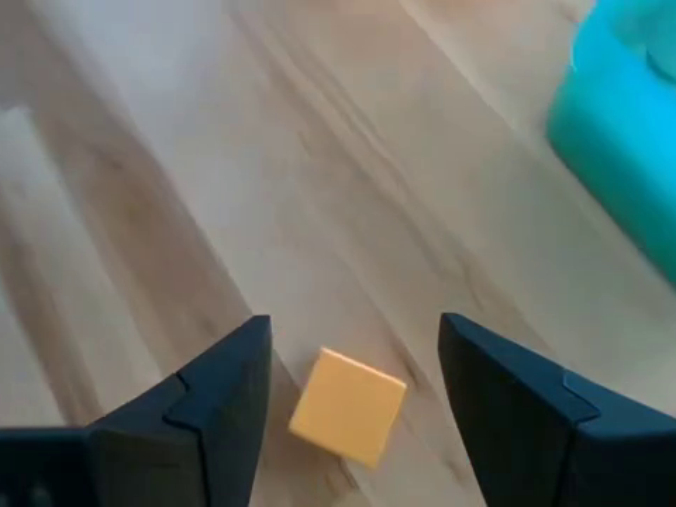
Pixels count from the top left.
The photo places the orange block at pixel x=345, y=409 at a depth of 14.7cm.
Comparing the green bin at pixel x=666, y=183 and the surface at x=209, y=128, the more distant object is the surface at x=209, y=128.
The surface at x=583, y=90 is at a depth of 16.0cm.
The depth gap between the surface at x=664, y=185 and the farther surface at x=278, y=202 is 4.0cm.
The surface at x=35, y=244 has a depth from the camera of 19.4cm.
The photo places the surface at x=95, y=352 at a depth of 18.2cm.
